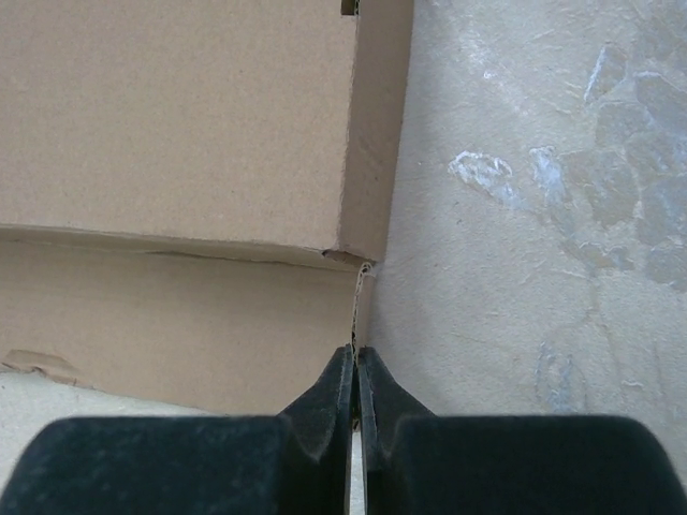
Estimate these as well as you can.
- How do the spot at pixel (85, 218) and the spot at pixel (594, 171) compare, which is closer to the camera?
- the spot at pixel (85, 218)
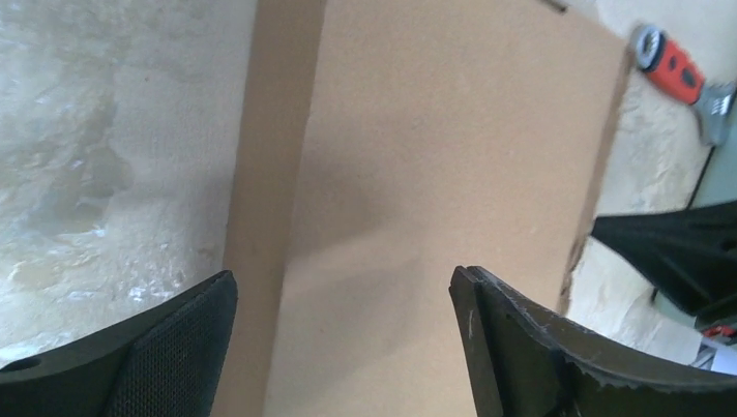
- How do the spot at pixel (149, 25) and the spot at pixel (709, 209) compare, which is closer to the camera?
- the spot at pixel (149, 25)
